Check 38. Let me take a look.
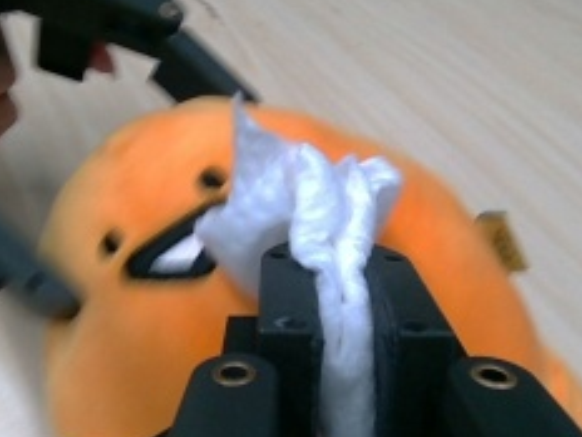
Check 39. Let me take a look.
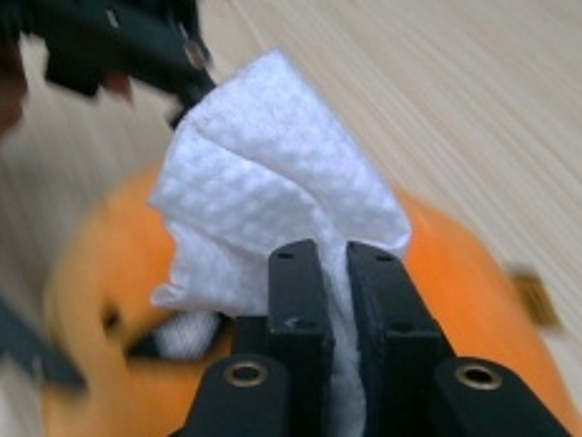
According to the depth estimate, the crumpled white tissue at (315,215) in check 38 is 4.0 in from the camera.
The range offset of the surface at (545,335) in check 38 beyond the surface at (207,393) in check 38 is 6.2 in.
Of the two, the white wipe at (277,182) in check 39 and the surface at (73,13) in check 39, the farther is the surface at (73,13) in check 39.
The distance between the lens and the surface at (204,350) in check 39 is 4.2 in.
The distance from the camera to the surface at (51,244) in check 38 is 5.4 in.
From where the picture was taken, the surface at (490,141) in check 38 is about 12.0 in away.
